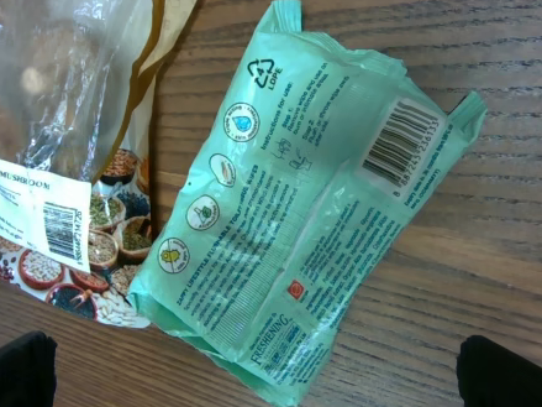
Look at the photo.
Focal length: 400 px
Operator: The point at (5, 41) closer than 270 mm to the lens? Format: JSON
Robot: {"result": true}
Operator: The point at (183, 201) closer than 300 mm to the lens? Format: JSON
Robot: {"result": true}
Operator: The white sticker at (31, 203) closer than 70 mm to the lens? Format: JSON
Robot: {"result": false}
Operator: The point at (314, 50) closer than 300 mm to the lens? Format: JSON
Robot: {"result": true}
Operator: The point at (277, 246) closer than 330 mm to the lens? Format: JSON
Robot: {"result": true}
